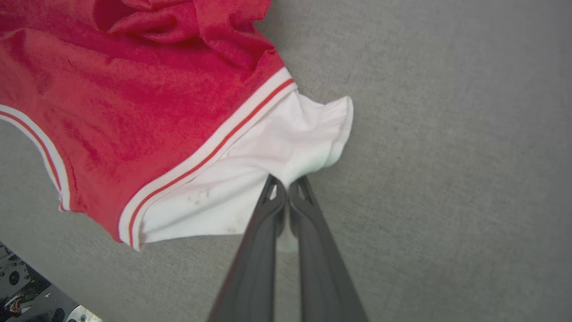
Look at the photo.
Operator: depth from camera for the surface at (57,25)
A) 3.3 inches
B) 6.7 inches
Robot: B
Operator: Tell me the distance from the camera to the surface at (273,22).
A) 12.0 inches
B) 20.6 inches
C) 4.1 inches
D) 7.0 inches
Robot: D
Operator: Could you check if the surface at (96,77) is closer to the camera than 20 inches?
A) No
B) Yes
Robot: B
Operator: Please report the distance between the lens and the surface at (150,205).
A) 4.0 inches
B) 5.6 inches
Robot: B
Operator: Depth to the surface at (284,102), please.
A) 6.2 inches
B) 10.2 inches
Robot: A
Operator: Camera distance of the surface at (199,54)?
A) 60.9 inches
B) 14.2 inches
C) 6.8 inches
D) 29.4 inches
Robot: C
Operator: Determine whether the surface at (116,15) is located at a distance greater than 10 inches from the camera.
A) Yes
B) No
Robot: B
